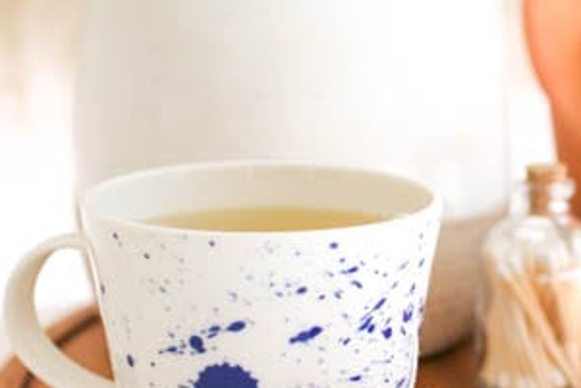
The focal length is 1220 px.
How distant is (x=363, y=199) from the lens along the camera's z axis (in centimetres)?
45

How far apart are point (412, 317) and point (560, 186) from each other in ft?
0.47

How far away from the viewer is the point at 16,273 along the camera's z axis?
0.43 m

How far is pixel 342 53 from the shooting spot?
50cm

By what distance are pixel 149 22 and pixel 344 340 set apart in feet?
0.64

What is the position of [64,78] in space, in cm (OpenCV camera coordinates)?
(-13, -7, 73)

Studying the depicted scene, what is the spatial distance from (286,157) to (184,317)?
14 centimetres

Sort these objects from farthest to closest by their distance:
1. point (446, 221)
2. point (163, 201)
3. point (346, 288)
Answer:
point (446, 221) > point (163, 201) > point (346, 288)

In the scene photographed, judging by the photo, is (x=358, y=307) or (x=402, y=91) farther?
(x=402, y=91)

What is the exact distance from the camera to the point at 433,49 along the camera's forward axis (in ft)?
1.70

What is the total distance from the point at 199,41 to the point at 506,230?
6.1 inches

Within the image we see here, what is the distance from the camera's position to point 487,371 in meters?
0.51

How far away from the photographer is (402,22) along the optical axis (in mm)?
510

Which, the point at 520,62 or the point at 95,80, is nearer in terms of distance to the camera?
the point at 95,80

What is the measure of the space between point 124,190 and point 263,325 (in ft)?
0.29

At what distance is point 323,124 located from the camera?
0.51 metres

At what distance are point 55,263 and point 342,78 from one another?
1.15 feet

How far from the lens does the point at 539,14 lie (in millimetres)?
601

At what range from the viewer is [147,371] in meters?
0.40

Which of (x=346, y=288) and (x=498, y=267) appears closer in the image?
(x=346, y=288)

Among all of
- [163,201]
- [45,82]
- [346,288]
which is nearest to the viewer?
[346,288]

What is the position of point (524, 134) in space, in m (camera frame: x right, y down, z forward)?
(0.18, -0.04, 0.91)

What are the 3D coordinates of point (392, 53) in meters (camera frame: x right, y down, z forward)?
(0.04, -0.06, 0.51)
